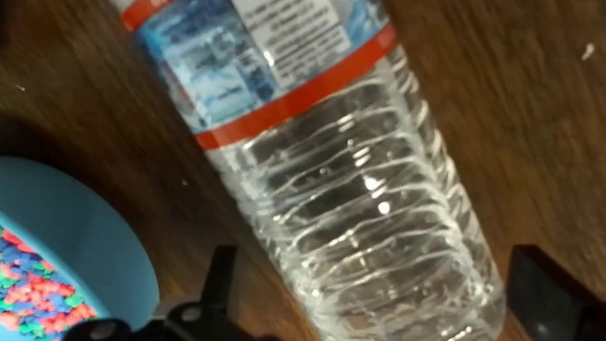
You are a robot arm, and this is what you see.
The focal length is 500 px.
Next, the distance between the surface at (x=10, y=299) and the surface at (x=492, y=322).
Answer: approx 9.4 in
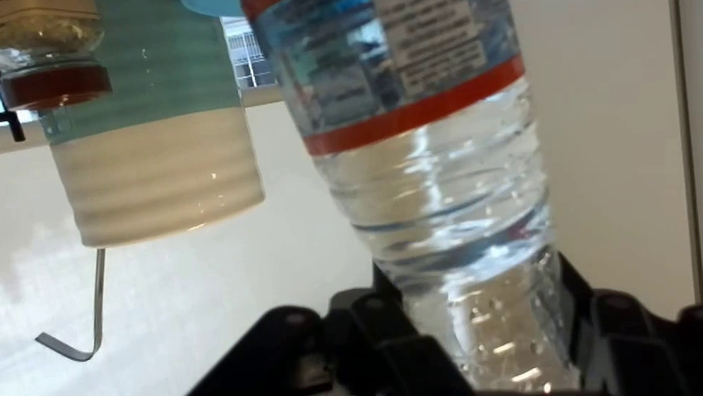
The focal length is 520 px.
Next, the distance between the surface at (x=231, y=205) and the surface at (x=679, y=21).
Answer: approx 44.2 in
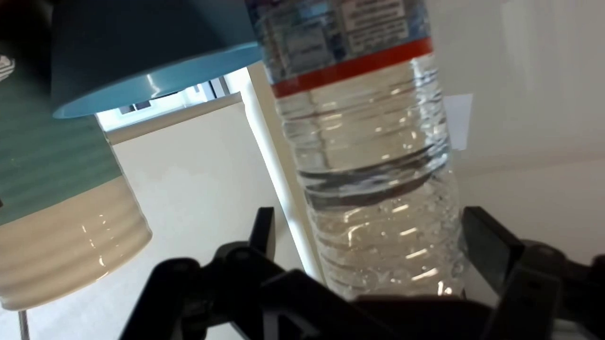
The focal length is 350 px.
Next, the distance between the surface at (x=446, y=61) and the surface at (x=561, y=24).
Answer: approx 11.4 in
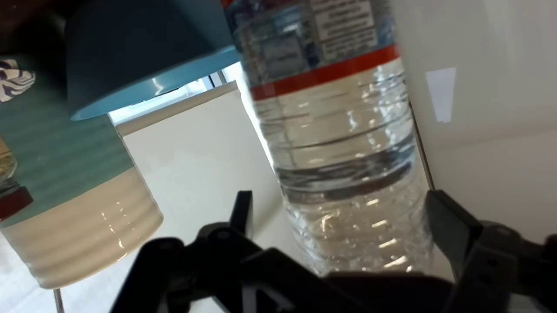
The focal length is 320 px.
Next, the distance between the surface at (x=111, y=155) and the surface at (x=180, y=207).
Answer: approx 31.6 in
